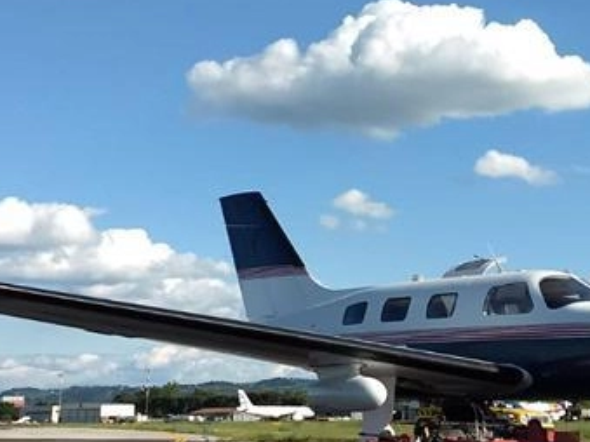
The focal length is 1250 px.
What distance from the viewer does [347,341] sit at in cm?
1683

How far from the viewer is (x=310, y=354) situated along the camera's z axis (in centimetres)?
1763

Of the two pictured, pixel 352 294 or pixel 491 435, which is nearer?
pixel 491 435

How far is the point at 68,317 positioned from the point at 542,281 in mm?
6348

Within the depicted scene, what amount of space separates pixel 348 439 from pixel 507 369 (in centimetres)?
2506

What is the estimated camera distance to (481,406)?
19818 millimetres

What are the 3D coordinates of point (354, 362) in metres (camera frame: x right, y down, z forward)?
(0.83, 1.96, 17.41)

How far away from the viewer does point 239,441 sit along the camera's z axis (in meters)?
40.1

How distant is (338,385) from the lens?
1734 centimetres

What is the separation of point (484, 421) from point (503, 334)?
262 centimetres

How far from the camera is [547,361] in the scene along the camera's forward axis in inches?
658

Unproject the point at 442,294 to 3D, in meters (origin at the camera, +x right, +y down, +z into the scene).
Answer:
(2.21, 1.12, 18.65)

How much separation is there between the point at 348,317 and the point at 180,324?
404 centimetres

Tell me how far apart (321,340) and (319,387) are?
915 millimetres

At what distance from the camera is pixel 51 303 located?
51.9ft

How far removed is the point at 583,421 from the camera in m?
50.5

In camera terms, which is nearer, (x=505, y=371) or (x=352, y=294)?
(x=505, y=371)

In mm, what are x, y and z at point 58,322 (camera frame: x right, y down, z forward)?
(-3018, 1314, 17056)

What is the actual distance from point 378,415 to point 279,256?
267 inches

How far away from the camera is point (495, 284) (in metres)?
17.9
